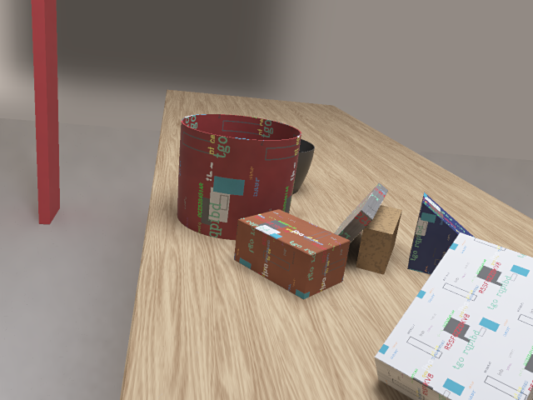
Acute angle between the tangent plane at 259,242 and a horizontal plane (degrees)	90 degrees
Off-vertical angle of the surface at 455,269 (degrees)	60 degrees
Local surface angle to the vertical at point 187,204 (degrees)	2 degrees
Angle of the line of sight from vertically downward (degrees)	71 degrees
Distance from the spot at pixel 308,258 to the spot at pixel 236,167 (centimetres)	16 centimetres
